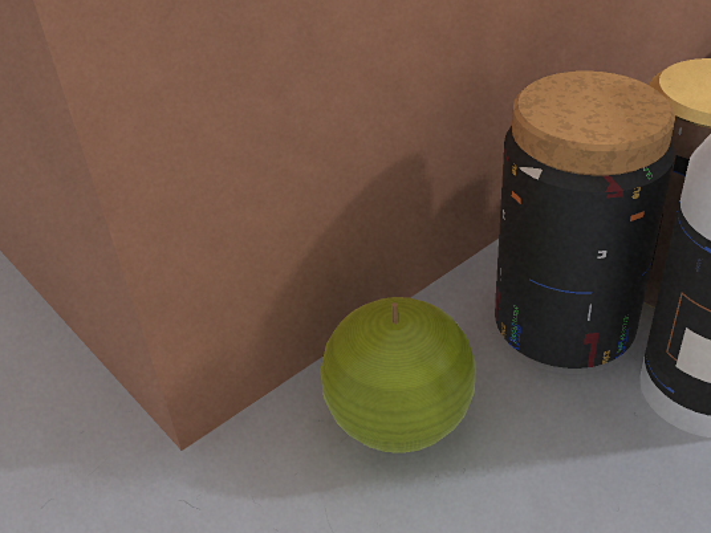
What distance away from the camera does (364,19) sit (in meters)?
0.331

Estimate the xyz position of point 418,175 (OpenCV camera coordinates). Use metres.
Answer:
(0.032, -0.046, 0.404)

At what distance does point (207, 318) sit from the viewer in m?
0.352

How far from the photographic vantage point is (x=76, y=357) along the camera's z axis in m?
0.434

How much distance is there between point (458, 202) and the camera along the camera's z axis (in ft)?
1.440

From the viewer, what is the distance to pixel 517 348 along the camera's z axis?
1.326 feet

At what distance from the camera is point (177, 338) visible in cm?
34.6

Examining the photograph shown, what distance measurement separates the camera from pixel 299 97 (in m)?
0.328

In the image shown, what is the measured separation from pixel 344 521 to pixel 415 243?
15.2 cm

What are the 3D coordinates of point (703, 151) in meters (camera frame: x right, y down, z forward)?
(0.136, -0.045, 0.305)

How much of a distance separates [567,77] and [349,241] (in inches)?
5.05

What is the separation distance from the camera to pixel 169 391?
14.07 inches

